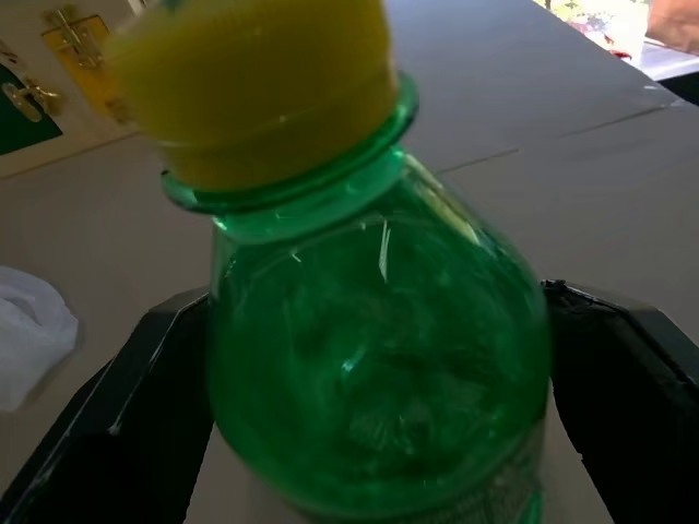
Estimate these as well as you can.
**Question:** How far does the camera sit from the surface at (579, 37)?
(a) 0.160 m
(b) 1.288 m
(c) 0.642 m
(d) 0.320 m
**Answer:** (d)

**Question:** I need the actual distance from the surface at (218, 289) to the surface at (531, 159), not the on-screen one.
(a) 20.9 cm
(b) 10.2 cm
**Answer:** (a)

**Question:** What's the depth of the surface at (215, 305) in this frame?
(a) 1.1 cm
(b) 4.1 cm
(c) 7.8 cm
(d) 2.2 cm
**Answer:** (c)

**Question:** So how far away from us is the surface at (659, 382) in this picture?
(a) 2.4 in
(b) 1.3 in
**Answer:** (a)

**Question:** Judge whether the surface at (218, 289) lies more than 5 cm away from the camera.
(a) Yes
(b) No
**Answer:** (a)

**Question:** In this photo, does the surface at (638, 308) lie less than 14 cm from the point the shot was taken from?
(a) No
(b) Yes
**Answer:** (b)

